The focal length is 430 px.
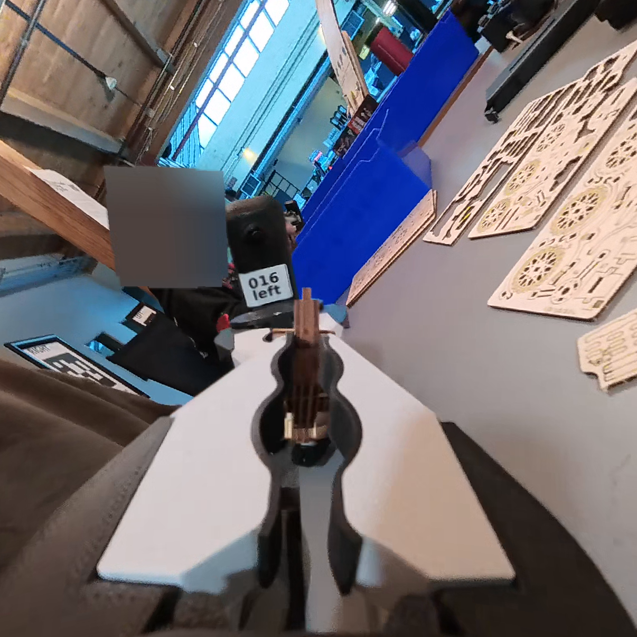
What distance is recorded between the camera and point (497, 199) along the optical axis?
0.383 m

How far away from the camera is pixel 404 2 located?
1604 mm

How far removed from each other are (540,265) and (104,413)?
1.183ft

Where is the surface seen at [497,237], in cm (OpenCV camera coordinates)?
(13.7, -5.7, 34.2)

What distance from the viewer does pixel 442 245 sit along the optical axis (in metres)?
0.435

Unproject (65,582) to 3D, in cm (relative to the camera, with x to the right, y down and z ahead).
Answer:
(-3.7, 3.9, 5.7)

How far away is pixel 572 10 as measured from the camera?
19.52 inches

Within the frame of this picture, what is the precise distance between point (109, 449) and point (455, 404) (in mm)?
266

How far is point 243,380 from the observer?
105mm

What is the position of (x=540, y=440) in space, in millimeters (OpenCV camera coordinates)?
(94, 54, 178)

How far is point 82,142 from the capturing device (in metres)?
5.243

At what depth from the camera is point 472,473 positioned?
0.078 metres

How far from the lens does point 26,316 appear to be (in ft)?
14.549

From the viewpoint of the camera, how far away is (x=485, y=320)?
0.278 m
